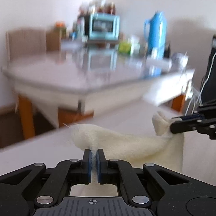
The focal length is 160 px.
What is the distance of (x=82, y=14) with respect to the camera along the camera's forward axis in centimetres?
174.2

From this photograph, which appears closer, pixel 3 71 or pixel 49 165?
pixel 49 165

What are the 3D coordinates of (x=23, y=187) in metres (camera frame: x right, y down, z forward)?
(-0.039, 0.038, 0.062)

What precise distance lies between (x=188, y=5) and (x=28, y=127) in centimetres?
176.4

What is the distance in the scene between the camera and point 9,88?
1.597m

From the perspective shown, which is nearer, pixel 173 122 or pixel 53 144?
pixel 173 122

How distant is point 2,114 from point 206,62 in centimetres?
223.8

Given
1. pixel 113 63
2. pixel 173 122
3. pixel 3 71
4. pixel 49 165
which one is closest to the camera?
pixel 173 122

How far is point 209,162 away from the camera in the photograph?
0.328 metres

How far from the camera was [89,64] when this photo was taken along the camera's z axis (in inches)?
29.17

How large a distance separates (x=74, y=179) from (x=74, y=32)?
1.986 meters

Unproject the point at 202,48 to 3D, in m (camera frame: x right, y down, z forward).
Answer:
(0.879, -0.539, 1.234)

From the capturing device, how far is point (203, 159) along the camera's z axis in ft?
1.109

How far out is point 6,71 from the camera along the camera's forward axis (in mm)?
573

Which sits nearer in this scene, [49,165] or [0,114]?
[49,165]

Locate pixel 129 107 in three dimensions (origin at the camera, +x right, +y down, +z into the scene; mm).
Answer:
(76, -1, 566)

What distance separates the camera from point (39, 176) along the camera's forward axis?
8.0 cm

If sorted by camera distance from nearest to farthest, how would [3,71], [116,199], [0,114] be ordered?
[116,199] → [3,71] → [0,114]

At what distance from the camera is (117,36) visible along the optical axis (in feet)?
6.384

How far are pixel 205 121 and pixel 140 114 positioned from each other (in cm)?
32.5

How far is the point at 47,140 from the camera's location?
0.376 metres

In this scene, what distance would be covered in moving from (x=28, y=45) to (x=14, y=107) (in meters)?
0.779

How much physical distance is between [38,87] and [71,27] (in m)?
1.665
